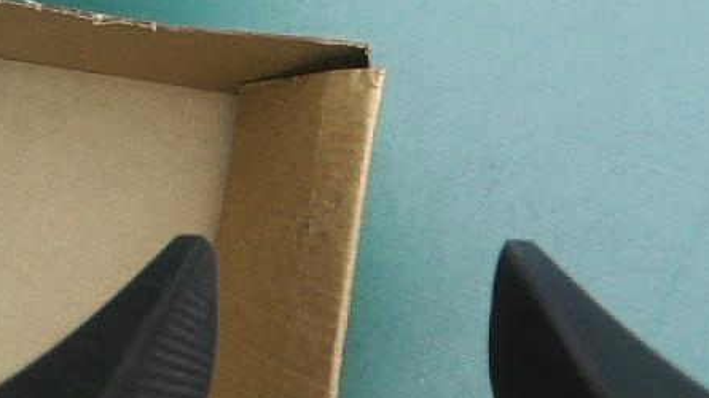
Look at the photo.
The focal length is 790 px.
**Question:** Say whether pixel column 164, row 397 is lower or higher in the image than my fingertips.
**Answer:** lower

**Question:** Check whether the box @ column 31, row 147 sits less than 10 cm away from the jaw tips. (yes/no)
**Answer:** no

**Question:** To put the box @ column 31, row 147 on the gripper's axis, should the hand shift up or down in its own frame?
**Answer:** down

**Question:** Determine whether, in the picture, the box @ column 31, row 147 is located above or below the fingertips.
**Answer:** above

